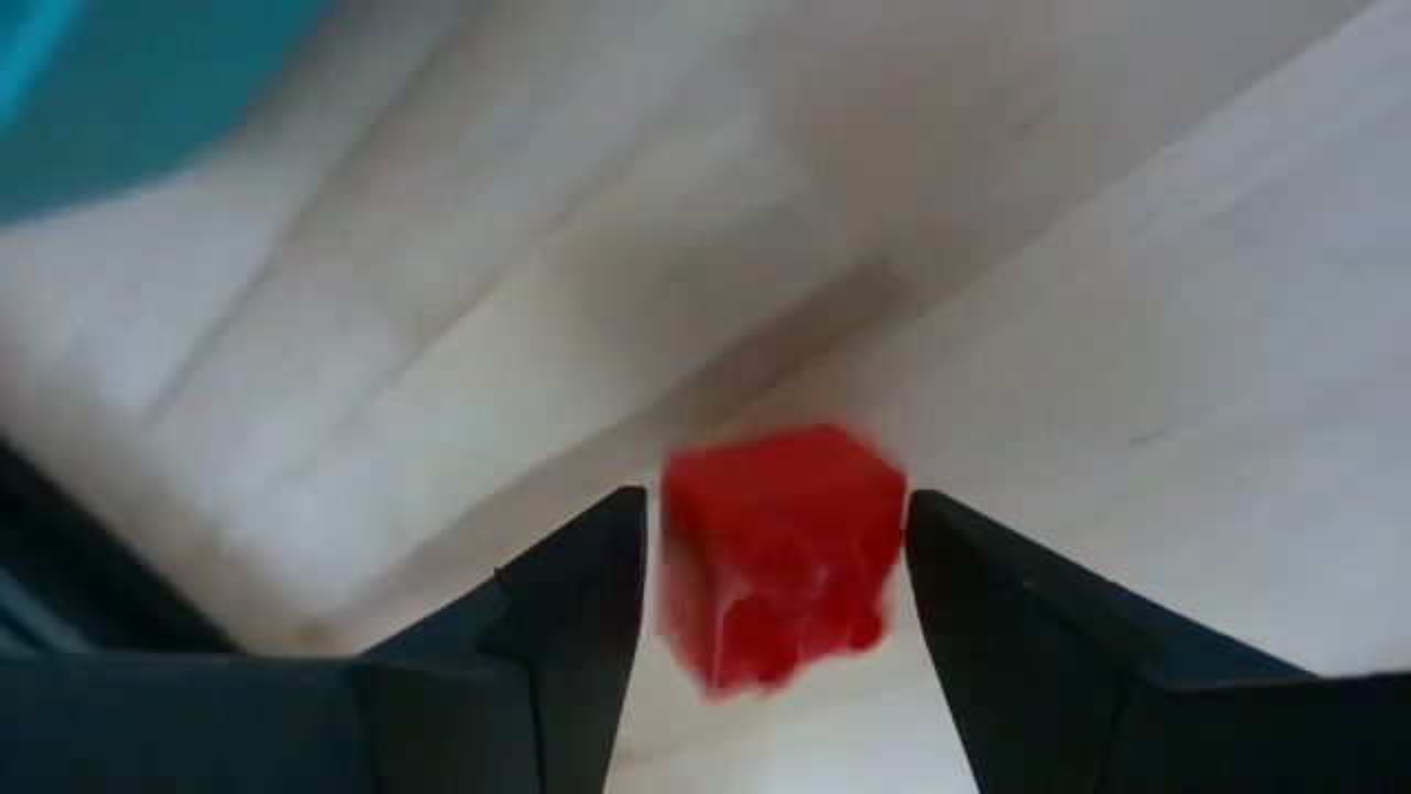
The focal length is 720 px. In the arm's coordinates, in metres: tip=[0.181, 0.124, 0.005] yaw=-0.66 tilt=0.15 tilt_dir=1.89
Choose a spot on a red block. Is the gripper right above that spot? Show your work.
Red block: at (781, 559)
Where the gripper would land: (778, 528)
Offset right in the picture ≈ 0.001 m
Offset up in the picture ≈ 0.001 m
Picture right, in the arm's axes = (cos(yaw), sin(yaw)) = (cos(-0.66), sin(-0.66)) = (0.790, -0.613)
Picture up, in the arm's axes = (-sin(yaw), cos(yaw)) = (0.613, 0.790)
Move = offset right · picture right + offset up · picture up = 0.001 · (0.790, -0.613) + 0.001 · (0.613, 0.790) = (0.001, 0.000) m
Target = tip + move = (0.181, 0.124) + (0.001, 0.000) = (0.182, 0.124) m
Distance to move = √(0.001² + 0.000²) = 0.001 m
Lined up (within 0.02 m)? 0.001 < 0.02, so yes
